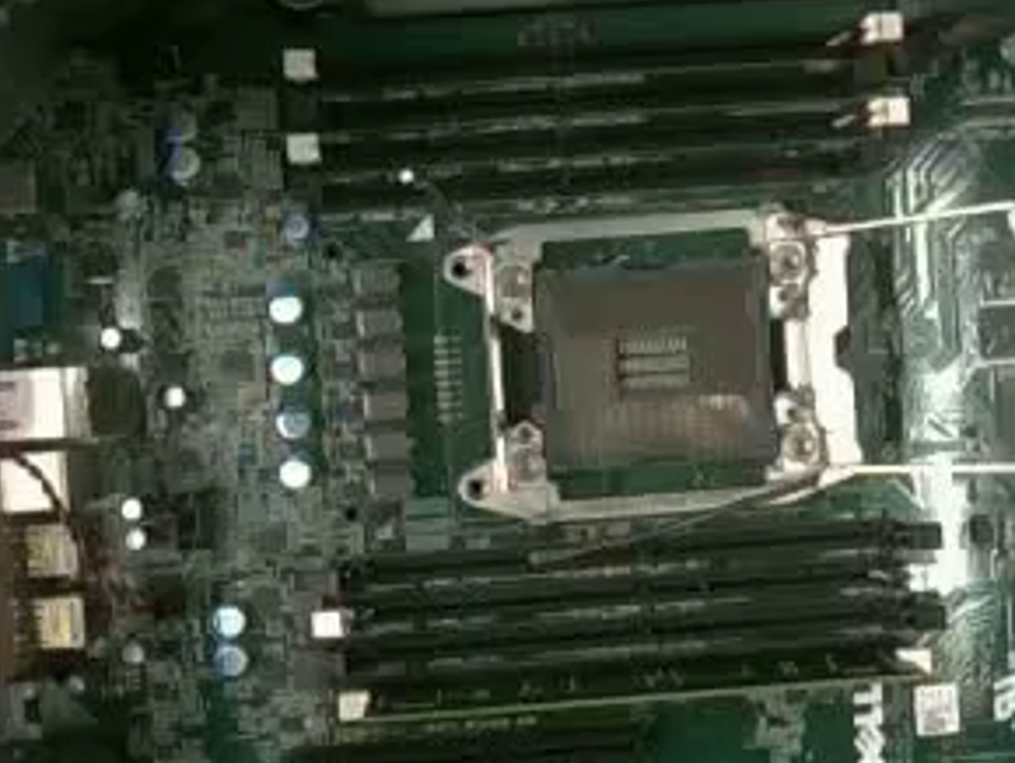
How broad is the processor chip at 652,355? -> ~5.8 centimetres
